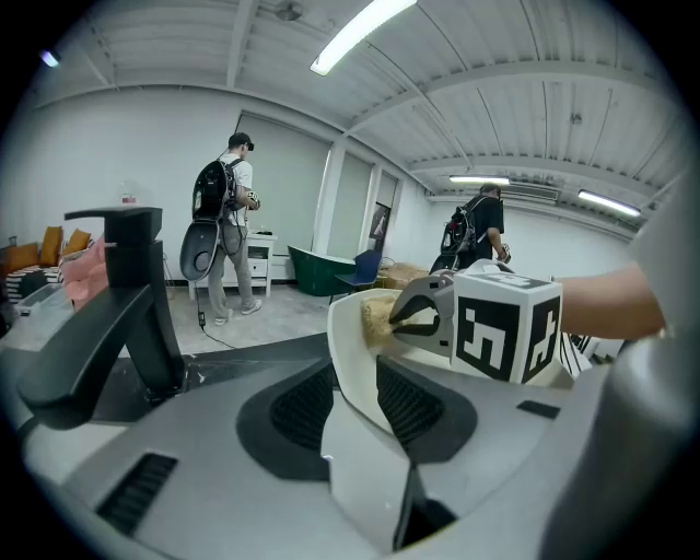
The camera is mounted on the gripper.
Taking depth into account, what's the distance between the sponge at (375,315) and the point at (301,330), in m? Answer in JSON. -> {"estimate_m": 1.48}
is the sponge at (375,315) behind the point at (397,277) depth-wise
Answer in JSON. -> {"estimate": false}
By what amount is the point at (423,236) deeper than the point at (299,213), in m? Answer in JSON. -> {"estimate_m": 2.01}
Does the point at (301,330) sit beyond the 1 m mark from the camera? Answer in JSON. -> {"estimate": true}
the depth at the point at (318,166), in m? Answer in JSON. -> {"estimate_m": 2.48}
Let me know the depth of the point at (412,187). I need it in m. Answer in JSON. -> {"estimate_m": 3.74}
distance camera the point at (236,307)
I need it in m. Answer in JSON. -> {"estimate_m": 1.60}
